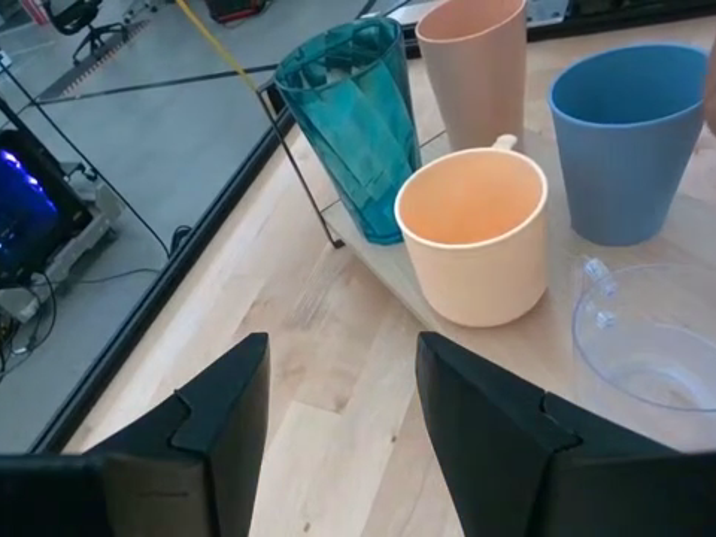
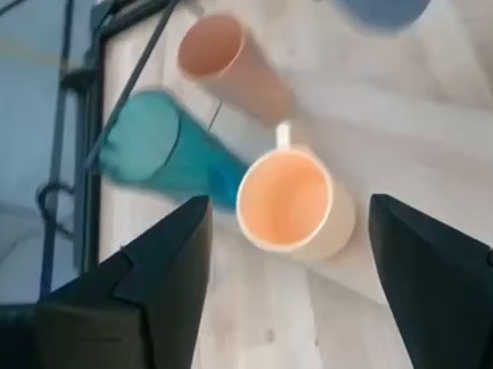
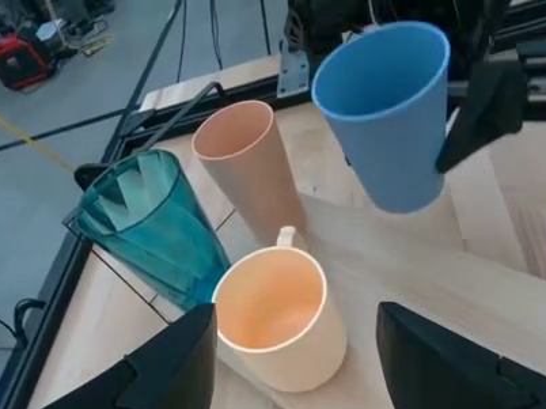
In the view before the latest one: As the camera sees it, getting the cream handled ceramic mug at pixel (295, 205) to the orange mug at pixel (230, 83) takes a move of 62 mm left, 114 mm up and 17 mm back.
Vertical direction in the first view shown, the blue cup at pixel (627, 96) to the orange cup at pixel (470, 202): down.
